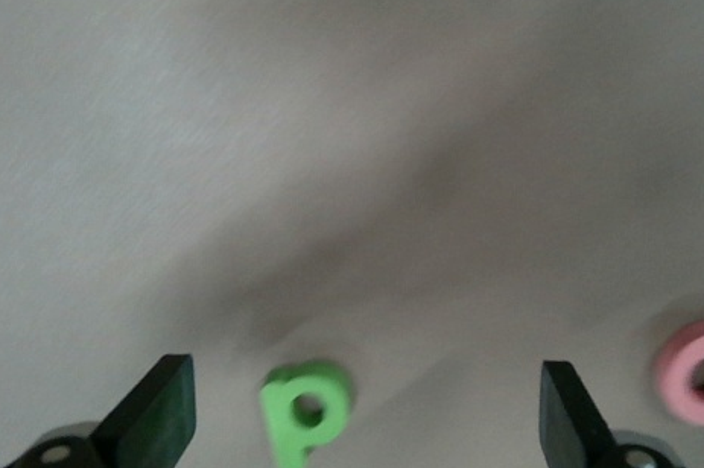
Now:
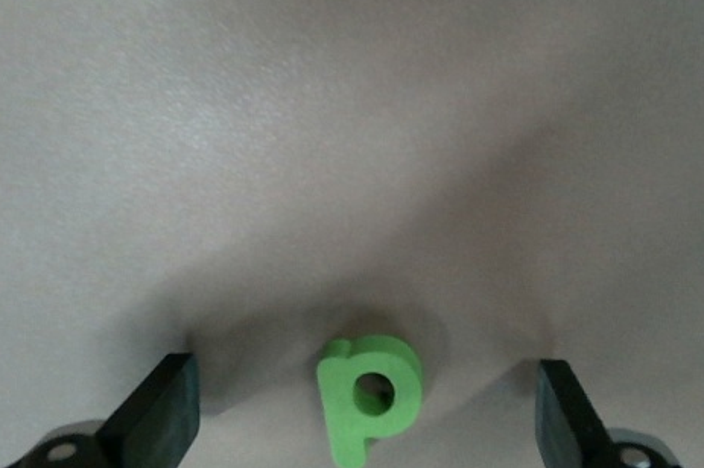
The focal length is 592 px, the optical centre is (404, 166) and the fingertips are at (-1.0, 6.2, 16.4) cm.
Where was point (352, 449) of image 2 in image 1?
[291, 457]
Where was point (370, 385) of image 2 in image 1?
[305, 402]
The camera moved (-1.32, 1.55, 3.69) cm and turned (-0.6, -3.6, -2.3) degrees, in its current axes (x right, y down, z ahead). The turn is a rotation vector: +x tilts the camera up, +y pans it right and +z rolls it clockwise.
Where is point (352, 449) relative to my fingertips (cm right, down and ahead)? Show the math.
Same point in image 1: (291, 457)
Lens distortion: small
Corrected for the turn = (291, 457) rotated by (0.6, 3.6, 2.3) degrees = (318, 442)
Disparity in x = 318 - 352 = -34 px
Pixels from centre = 318 - 404 = -86 px
Depth = (focal length · move right - pixels from centre · move ahead) / disparity = (592 · (-1.32) - (-86) · 3.69) / (-34) = (-781.44 - (-317.34)) / (-34) = -464.1 / (-34) = 13.7 cm
Right of the camera = (x - centre x) · depth / focal length = (352 - 404) · 13.7 / 592 = -1.2 cm
Down from the camera = (y - centre y) · depth / focal length = (449 - 166) · 13.7 / 592 = 6.5 cm
From the fingertips = (right, down, depth) - fingertips = (-1.2, 6.5, 13.7) - (-1.0, 6.2, 16.4) = (-0.2, 0.3, -2.7) cm
Between the fingers? maybe
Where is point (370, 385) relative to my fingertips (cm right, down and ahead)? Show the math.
Same point in image 1: (305, 402)
Lens distortion: small
Corrected for the turn = (305, 402) rotated by (0.6, 3.6, 2.3) degrees = (334, 389)
Disparity in x = 334 - 370 = -36 px
Pixels from centre = 334 - 404 = -70 px
Depth = (focal length · move right - pixels from centre · move ahead) / disparity = (592 · (-1.32) - (-70) · 3.69) / (-36) = (-781.44 - (-258.3)) / (-36) = -523.14 / (-36) = 14.5 cm
Right of the camera = (x - centre x) · depth / focal length = (370 - 404) · 14.5 / 592 = -0.8 cm
Down from the camera = (y - centre y) · depth / focal length = (385 - 166) · 14.5 / 592 = 5.4 cm
From the fingertips = (right, down, depth) - fingertips = (-0.8, 5.4, 14.5) - (-1.0, 6.2, 16.4) = (0.2, -0.8, -1.9) cm
Between the fingers? yes
